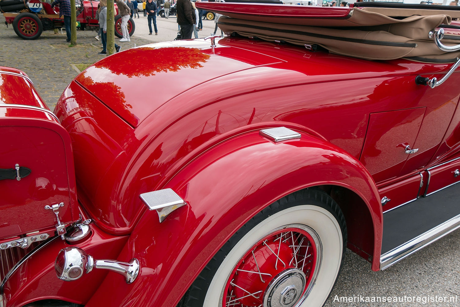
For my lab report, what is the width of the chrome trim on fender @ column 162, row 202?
roughly 13 centimeters
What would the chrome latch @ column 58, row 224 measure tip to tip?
roughly 11 centimeters
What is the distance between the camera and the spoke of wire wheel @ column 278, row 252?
roughly 145 centimeters
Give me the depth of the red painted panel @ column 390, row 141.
roughly 185 centimeters
